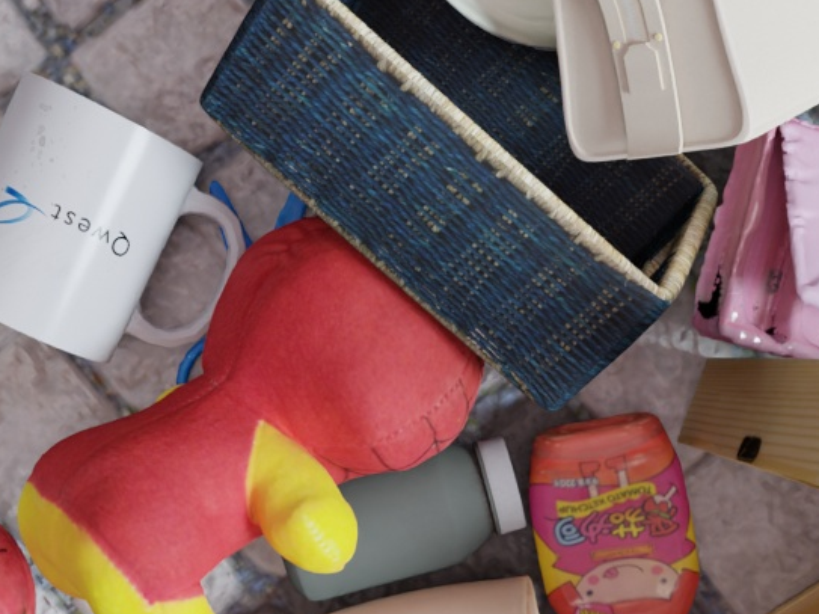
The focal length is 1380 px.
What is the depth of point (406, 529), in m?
0.60
